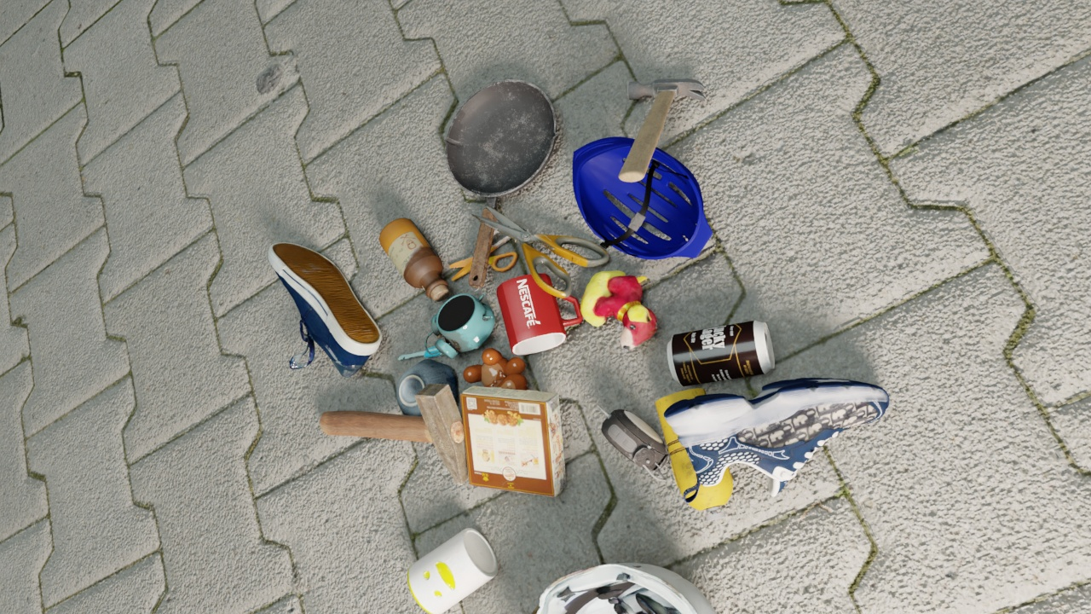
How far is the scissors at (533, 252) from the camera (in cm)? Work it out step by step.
Edges: (473, 215), (609, 261)
Actual span across the view ≈ 21.6 cm
Span in pixels = √((609 - 473)² + (261 - 215)²) = 144 px
Focal length ≈ 780 px
Distance = focal length · actual span / span in pixels = 780 · 21.6 / 144 = 117.0 cm
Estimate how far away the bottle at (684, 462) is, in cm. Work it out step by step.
Edges: (676, 392), (713, 507)
Actual span across the view ≈ 15.9 cm
Span in pixels = √((713 - 676)² + (507 - 392)²) = 121 px
Distance = focal length · actual span / span in pixels = 780 · 15.9 / 121 = 102.5 cm
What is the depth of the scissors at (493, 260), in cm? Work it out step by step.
Edges: (453, 281), (510, 251)
Actual span across the view ≈ 10.4 cm
Span in pixels = √((510 - 453)² + (281 - 251)²) = 64 px
Distance = focal length · actual span / span in pixels = 780 · 10.4 / 64 = 126.8 cm
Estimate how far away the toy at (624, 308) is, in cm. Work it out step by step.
Edges: (623, 272), (623, 347)
Actual span across the view ≈ 10.8 cm
Span in pixels = 347 - 272 = 75 px
Distance = focal length · actual span / span in pixels = 780 · 10.8 / 75 = 112.3 cm
